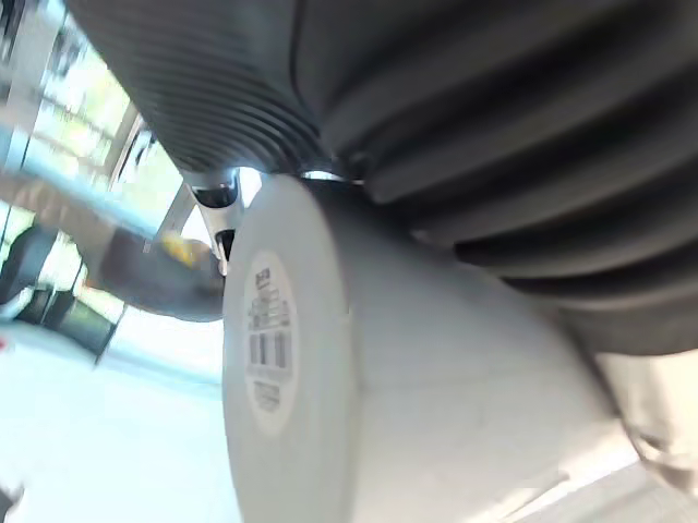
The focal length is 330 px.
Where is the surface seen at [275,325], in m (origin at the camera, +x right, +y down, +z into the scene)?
(-0.019, 0.013, 0.079)

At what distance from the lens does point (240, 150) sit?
0.328ft

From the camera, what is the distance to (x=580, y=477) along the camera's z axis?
7.2 centimetres

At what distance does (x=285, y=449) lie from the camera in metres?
0.074

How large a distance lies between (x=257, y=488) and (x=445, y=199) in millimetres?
87

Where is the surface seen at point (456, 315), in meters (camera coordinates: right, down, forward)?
(0.020, 0.009, 0.065)

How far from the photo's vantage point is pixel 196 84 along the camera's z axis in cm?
7.7

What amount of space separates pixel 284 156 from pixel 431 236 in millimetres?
53

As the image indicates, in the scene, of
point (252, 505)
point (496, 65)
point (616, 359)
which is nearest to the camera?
point (496, 65)

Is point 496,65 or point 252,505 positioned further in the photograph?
point 252,505

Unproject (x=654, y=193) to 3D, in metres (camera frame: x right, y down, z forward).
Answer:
(0.043, -0.011, 0.047)

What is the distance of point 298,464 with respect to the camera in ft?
0.228

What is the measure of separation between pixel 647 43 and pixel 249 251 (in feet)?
0.292

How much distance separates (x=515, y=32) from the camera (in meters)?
0.042

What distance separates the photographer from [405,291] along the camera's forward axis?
0.062 meters

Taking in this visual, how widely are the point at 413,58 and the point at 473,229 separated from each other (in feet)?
0.098

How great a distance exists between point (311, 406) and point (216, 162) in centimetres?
8.5

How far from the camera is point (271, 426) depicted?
0.263ft

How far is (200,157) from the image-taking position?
0.107 m

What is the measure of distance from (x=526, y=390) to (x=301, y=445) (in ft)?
0.154

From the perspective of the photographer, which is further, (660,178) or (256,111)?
(256,111)

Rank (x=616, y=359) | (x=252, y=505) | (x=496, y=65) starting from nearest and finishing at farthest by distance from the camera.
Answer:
(x=496, y=65) < (x=616, y=359) < (x=252, y=505)

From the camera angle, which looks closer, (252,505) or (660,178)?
(660,178)
